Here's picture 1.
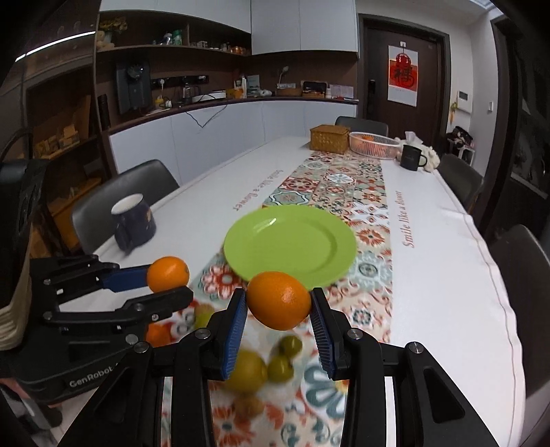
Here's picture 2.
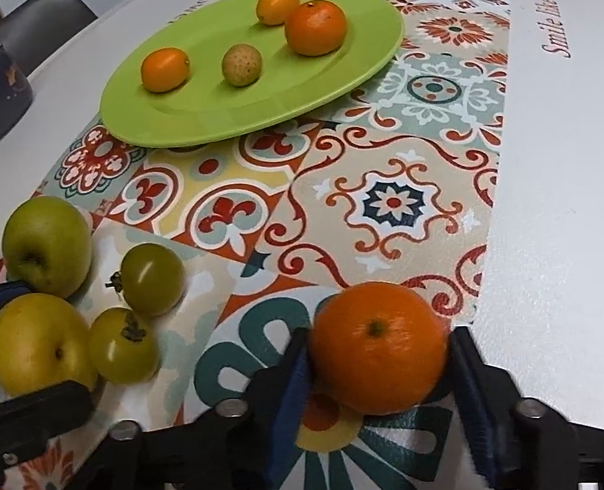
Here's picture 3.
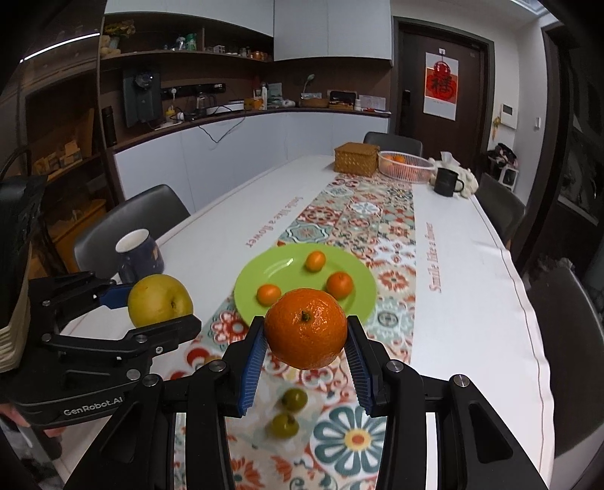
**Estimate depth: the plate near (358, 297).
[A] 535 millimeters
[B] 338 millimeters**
B

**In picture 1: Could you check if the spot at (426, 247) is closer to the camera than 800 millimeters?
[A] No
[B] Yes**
B

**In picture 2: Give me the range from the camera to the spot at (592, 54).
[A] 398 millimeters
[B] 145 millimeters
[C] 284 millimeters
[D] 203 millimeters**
D

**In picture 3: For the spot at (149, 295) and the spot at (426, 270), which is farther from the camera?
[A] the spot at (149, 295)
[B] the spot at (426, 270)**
B

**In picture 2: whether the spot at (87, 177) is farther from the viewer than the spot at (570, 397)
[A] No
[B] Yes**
B

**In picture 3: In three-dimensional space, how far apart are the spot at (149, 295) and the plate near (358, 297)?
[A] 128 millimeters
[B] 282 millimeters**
B

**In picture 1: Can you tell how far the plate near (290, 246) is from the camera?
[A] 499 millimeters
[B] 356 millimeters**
B

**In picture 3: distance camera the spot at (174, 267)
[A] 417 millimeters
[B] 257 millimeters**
A

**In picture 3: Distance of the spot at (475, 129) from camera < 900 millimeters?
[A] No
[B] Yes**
A

